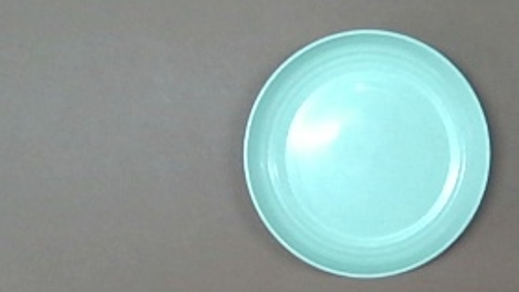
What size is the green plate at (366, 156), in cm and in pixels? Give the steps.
Physical span ≈ 20.0 cm
Edge pixels: (366, 30), (366, 278)
Span in pixels = 278 - 30 = 248 px
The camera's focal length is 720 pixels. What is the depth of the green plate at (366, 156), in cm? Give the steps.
Depth = focal length · physical span / span in pixels = 720 · 20.0 / 248 = 58.1 cm
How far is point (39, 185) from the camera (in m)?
0.623
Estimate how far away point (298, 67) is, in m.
0.581
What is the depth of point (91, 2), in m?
0.602
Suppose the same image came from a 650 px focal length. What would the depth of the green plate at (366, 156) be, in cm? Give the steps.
Depth = focal length · physical span / span in pixels = 650 · 20.0 / 248 = 52.4 cm
